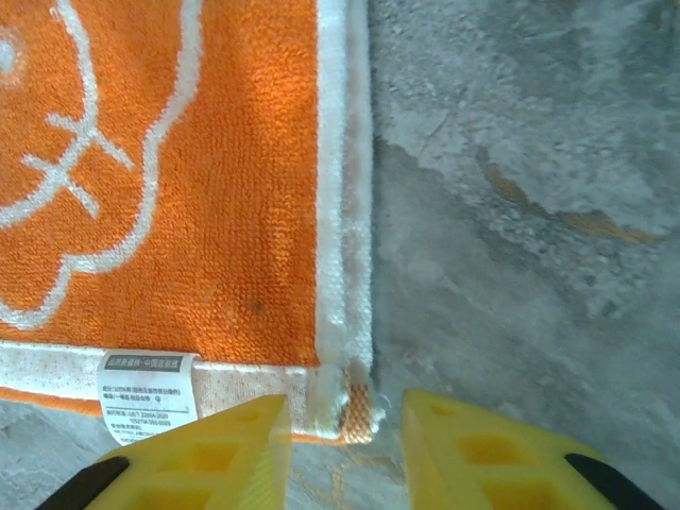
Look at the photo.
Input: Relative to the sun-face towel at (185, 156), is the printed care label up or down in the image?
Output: down
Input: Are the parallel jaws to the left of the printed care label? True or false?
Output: false
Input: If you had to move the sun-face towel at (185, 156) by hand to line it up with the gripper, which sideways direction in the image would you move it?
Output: right
